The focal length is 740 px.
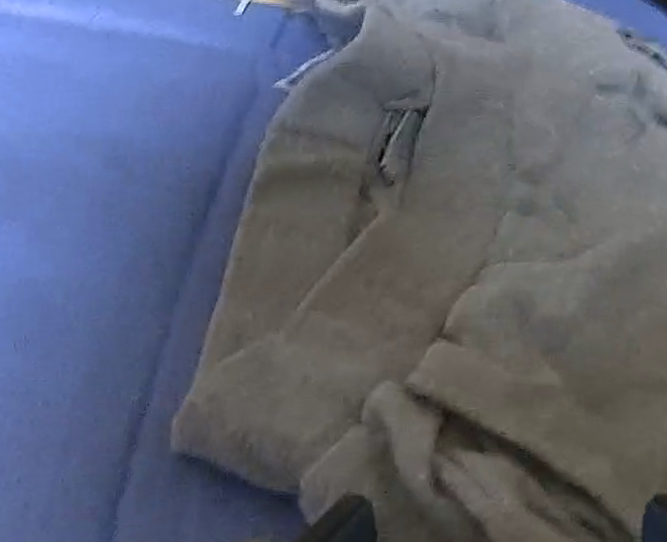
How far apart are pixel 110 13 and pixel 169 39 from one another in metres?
0.037

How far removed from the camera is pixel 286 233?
0.797ft

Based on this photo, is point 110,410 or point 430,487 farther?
point 110,410

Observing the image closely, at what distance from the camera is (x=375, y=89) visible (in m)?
0.266

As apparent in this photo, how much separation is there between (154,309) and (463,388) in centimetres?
9.7

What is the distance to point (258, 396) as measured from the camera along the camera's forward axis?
0.196 m

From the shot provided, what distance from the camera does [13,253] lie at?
228 millimetres

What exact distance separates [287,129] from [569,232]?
0.107 metres

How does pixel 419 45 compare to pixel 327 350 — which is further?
pixel 419 45

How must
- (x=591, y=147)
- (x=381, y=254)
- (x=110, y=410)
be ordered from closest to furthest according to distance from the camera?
(x=110, y=410), (x=381, y=254), (x=591, y=147)

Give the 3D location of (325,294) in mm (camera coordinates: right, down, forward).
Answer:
(-2, 7, 226)

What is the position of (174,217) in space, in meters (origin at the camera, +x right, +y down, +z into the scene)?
(-0.055, -0.019, 0.251)

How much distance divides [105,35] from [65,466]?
202 mm

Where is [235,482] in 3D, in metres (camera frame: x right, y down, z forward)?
(-0.028, 0.055, 0.192)

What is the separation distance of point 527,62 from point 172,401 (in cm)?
19.8

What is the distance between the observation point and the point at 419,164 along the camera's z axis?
10.34 inches

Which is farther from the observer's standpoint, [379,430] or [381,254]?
[381,254]

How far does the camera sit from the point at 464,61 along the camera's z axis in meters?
0.283

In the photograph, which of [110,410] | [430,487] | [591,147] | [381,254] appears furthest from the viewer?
[591,147]

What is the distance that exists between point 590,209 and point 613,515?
5.18 inches

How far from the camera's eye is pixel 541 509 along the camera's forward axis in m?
0.174

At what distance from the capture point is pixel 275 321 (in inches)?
8.77

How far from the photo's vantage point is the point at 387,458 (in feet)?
0.579
